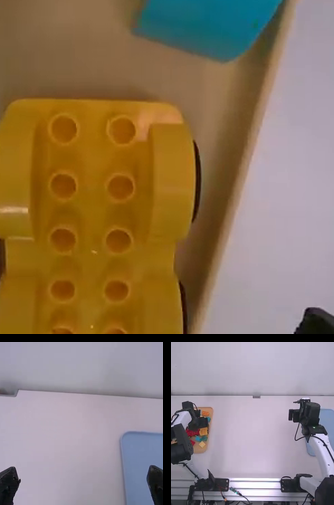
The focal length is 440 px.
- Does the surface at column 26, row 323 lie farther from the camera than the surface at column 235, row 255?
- No
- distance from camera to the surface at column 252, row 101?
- 14.7 centimeters or so.
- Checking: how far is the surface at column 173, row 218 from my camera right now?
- Roughly 12.1 centimeters from the viewpoint.
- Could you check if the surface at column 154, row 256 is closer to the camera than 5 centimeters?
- No
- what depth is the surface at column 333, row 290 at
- 17.1 centimeters, roughly.
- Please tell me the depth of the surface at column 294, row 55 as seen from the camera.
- Its depth is about 15.0 centimeters.
